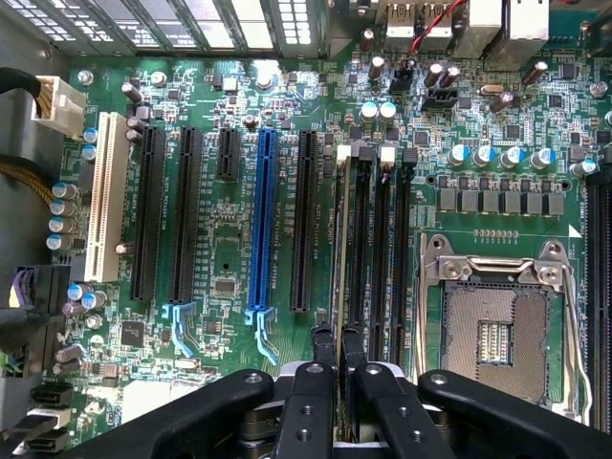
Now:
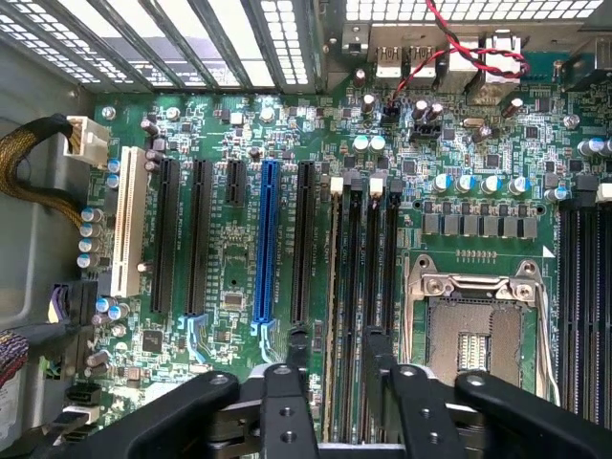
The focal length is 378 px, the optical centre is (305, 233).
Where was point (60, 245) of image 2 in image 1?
[27, 224]
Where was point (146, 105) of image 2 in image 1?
[129, 70]
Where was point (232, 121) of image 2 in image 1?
[225, 88]
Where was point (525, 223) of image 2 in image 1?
[550, 199]
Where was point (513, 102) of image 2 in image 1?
[537, 66]
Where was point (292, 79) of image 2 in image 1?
[293, 38]
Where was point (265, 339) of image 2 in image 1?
[261, 330]
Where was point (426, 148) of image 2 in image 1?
[439, 118]
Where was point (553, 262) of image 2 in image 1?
[580, 242]
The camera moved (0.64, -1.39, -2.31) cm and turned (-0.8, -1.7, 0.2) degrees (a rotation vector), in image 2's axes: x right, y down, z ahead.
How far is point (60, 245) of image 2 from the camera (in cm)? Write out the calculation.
Same point in image 1: (27, 224)
Lens distortion: small
Corrected for the turn = (27, 224) rotated by (0.8, 1.7, -0.2) degrees = (44, 220)
Disparity in y = 220 − 245 = -25 px
Pixels from centre = 220 − 233 = -13 px
Depth = (focal length × move down − pixels from centre × move ahead) ÷ disparity = (378 × (-1.39) − (-13) × (-2.31)) ÷ (-25) = (-525.42 − 30.03) ÷ (-25) = -555.45 ÷ (-25) = 22.2 cm
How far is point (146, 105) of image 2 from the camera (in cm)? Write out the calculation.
Same point in image 1: (129, 70)
Lens distortion: small
Corrected for the turn = (129, 70) rotated by (0.8, 1.7, -0.2) degrees = (141, 67)
Disparity in y = 67 − 105 = -38 px
Pixels from centre = 67 − 233 = -166 px
Depth = (focal length × move down − pixels from centre × move ahead) ÷ disparity = (378 × (-1.39) − (-166) × (-2.31)) ÷ (-38) = (-525.42 − 383.46) ÷ (-38) = -908.88 ÷ (-38) = 23.9 cm
